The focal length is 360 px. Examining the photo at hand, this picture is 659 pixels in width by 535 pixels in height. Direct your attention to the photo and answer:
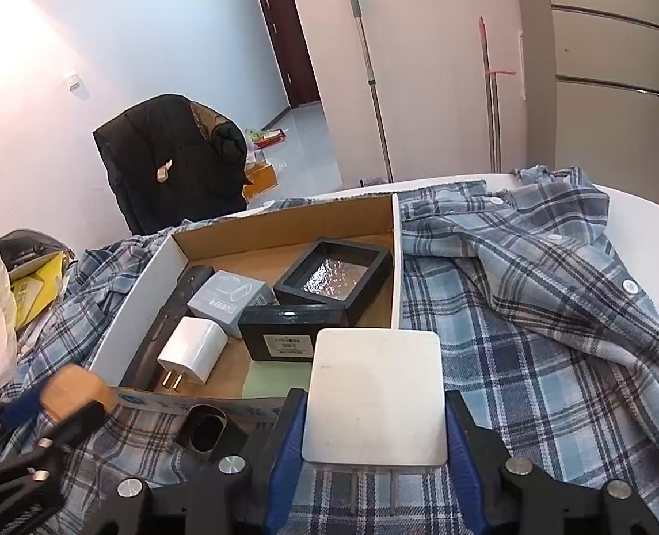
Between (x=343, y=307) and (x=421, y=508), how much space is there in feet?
0.407

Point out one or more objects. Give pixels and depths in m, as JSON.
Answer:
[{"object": "white charger", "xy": [374, 401], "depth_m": 0.108}, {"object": "cardboard box", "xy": [134, 302], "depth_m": 0.296}]

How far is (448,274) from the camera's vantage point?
26.4 cm

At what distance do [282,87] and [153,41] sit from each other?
2261 millimetres

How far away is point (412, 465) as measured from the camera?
9.2cm

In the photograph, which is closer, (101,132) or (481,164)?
(101,132)

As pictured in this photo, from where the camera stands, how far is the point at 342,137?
1.664m

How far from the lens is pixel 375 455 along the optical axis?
9.6cm

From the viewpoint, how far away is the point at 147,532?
0.052m

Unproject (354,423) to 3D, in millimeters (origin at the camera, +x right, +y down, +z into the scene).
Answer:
(7, 49, 104)

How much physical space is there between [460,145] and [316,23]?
2.905ft

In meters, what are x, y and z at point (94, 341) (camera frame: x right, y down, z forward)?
(-0.268, 0.074, 0.329)

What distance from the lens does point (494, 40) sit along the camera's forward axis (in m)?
1.171

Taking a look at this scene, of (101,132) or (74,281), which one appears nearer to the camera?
(74,281)

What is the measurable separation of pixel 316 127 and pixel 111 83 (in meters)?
1.997

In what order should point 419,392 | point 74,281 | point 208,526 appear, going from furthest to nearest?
point 74,281 > point 419,392 > point 208,526

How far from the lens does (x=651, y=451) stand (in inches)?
4.44

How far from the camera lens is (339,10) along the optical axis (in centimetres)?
126.2
